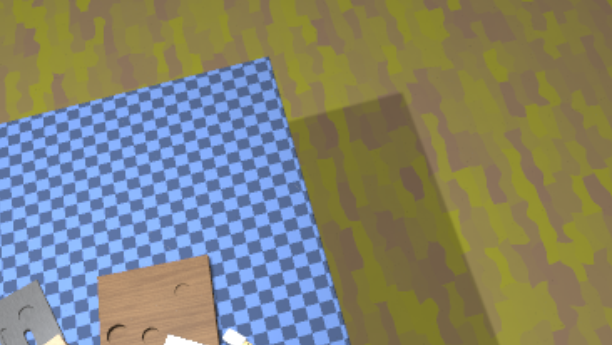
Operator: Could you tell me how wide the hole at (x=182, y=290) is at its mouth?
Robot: 2 centimeters.
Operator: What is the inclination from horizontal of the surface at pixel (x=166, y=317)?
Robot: 0°.
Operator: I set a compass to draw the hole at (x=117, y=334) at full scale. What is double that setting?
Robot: 3 centimeters.
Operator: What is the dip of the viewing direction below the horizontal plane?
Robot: 59°.
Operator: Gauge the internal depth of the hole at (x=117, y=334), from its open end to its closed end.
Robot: 1 centimeter.
